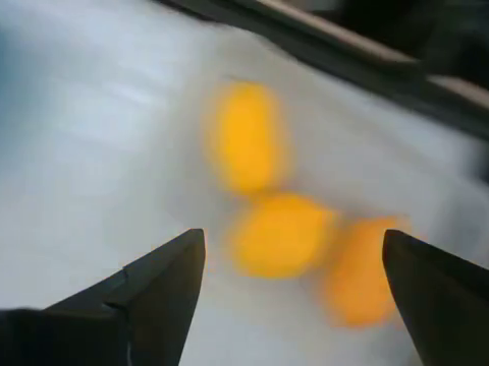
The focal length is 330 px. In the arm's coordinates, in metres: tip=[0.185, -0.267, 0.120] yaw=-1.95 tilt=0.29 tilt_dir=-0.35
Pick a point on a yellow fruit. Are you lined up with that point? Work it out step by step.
Yellow fruit: pixel (279, 237)
Spot straight below the gripper: (283, 205)
Gap right in the image ≈ -0.003 m
Gap up in the image ≈ -0.019 m
Image right, in the arm's axes = (cos(yaw), sin(yaw)) = (cos(-1.95), sin(-1.95)) = (-0.370, -0.929)
Image up, in the arm's axes = (-sin(yaw), cos(yaw)) = (0.929, -0.370)
Move = gap right * image right + gap up * image up = -0.003 * (-0.370, -0.929) + (-0.019) * (0.929, -0.370) = (-0.017, 0.010) m
New position = tip + move = (0.185, -0.267) + (-0.017, 0.010) = (0.168, -0.257) m
Distance to move = sqrt((-0.017)^2 + 0.010^2) = 0.01972 m
Lined up (within 0.02 m)? 0.01972 < 0.02, so yes
